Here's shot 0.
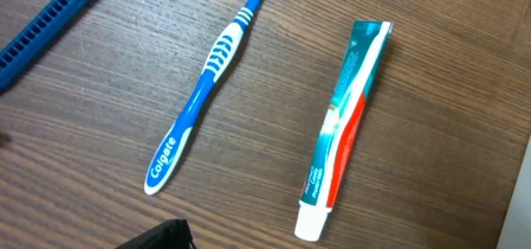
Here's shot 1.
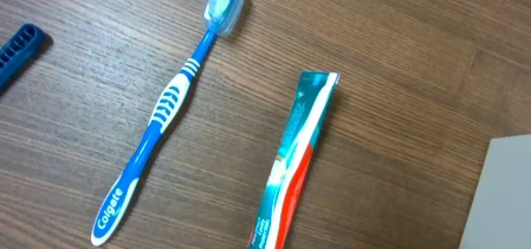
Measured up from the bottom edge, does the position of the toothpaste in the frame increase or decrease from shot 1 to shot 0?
increase

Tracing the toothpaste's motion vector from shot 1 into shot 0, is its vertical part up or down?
up

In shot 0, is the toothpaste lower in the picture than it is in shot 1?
no

